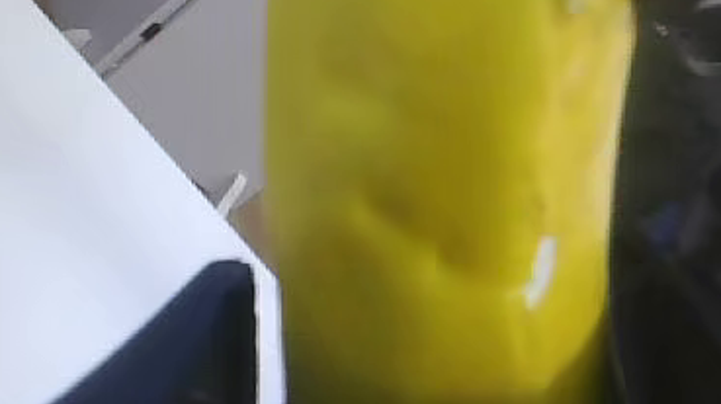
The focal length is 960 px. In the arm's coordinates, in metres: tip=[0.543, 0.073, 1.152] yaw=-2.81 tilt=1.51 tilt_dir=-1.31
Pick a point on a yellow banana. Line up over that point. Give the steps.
Yellow banana: pixel (454, 30)
Going straight down, the gripper lands: below the picture
Gap right in the picture ~ -0.037 m
Gap up in the picture ~ -0.014 m, ignoring height (the point only appears above the landing spot because of the viewpoint)
Picture right, in the arm's axes = (cos(yaw), sin(yaw)) = (cos(-2.81), sin(-2.81)) = (-0.946, -0.326)
Picture up, in the arm's axes = (-sin(yaw), cos(yaw)) = (0.326, -0.946)
Move = gap right * picture right + gap up * picture up = -0.037 * (-0.946, -0.326) + (-0.014) * (0.326, -0.946) = (0.030, 0.025) m
New position = tip + move = (0.543, 0.073) + (0.030, 0.025) = (0.573, 0.098) m
Length of the move = sqrt(0.030**2 + 0.025**2) = 0.039 m
Lined up before the move (within 0.02 m)? 0.039 >= 0.02, so no
